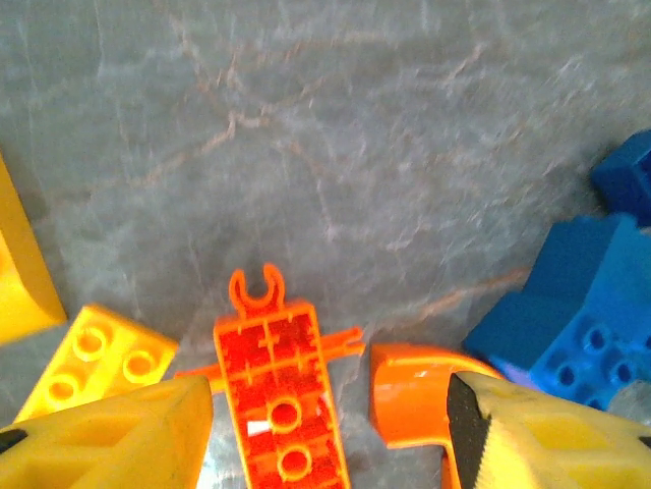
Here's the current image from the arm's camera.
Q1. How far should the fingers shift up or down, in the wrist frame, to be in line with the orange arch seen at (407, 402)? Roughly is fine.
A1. 4 cm down

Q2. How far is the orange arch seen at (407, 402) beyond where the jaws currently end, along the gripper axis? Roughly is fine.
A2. 4 cm

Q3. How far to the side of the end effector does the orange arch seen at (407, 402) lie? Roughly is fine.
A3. 3 cm to the right

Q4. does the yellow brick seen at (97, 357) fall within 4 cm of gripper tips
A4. no

